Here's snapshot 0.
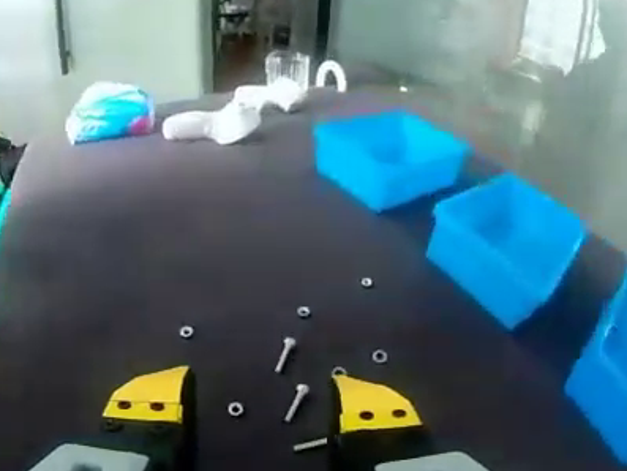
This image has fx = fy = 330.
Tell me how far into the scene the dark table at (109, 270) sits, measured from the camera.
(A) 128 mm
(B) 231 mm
B
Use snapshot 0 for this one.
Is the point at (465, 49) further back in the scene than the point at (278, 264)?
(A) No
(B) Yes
B
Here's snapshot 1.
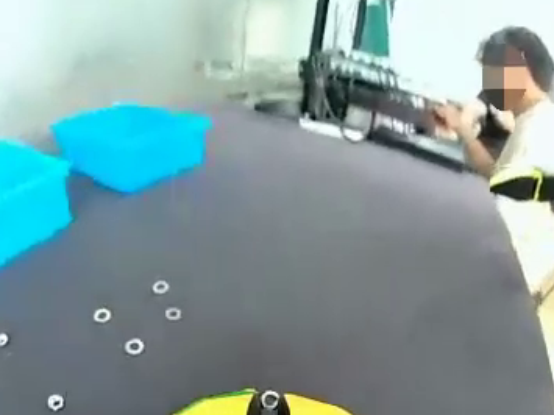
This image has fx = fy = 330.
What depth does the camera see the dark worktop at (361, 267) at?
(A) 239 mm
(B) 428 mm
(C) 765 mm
A
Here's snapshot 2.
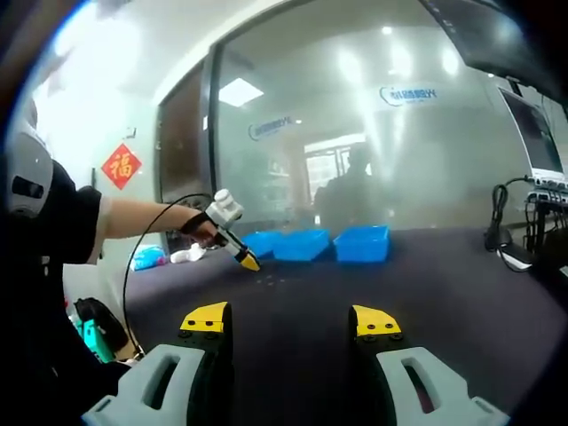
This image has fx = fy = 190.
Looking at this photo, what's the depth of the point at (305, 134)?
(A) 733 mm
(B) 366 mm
A
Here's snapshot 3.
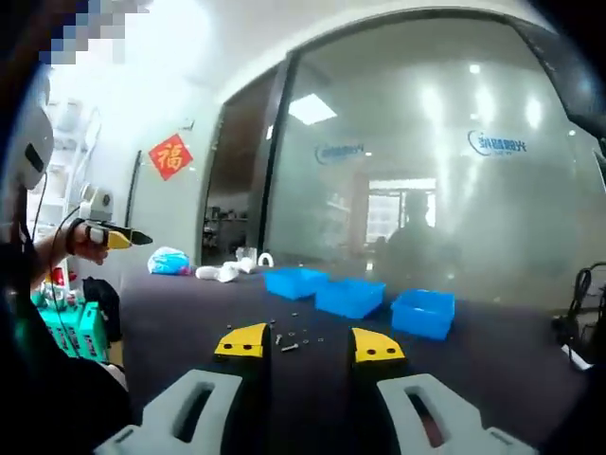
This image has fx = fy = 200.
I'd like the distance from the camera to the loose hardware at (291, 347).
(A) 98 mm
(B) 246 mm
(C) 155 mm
B
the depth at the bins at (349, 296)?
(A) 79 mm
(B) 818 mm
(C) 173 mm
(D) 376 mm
D
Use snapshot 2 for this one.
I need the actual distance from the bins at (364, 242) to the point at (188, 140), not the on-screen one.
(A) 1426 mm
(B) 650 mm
A
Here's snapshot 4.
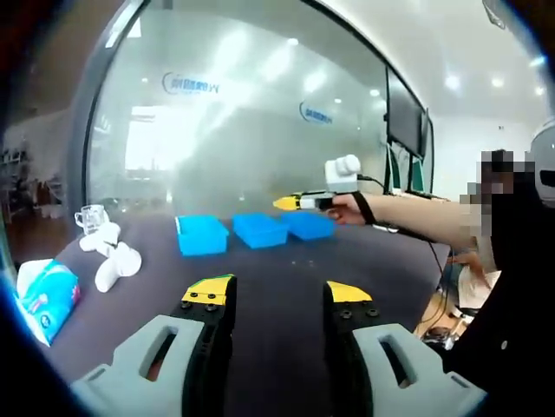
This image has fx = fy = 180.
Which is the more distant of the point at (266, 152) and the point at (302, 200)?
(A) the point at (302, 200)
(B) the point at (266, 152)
B
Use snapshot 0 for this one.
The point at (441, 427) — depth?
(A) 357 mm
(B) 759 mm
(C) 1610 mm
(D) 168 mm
D
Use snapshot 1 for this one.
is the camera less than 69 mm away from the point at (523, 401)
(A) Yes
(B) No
B
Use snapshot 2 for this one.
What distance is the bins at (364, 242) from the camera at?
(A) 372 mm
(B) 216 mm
A
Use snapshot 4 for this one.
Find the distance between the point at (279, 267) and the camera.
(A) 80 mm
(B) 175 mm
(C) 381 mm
C
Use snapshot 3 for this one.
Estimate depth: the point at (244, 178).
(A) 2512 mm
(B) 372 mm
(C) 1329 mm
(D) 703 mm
C
